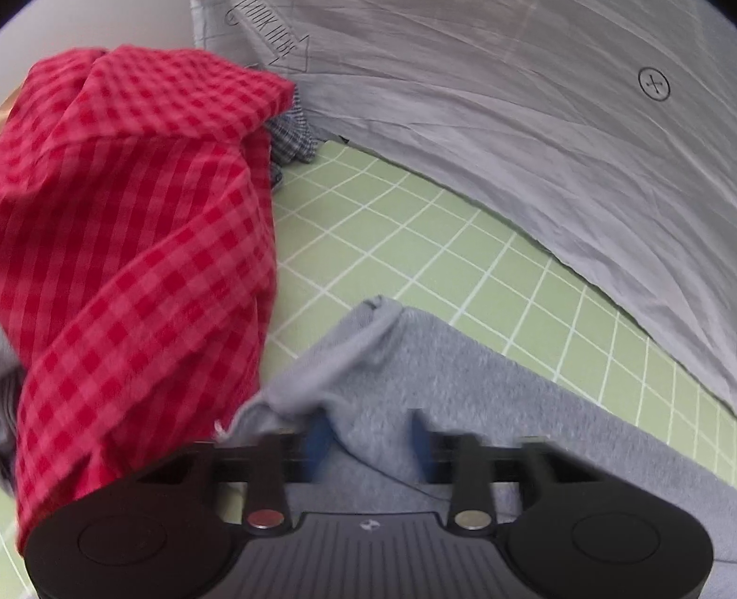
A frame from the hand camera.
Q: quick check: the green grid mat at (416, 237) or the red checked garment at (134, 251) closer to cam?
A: the red checked garment
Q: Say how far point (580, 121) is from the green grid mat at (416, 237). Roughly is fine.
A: 18 centimeters
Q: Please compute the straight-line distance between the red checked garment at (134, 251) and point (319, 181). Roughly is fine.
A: 20 centimeters
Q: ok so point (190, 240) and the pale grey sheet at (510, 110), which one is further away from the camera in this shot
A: the pale grey sheet at (510, 110)
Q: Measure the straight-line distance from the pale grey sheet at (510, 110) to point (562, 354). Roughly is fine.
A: 22 centimeters
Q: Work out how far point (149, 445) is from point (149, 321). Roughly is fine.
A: 5 centimeters
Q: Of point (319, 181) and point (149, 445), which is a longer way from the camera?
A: point (319, 181)
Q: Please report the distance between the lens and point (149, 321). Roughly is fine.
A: 12 centimeters
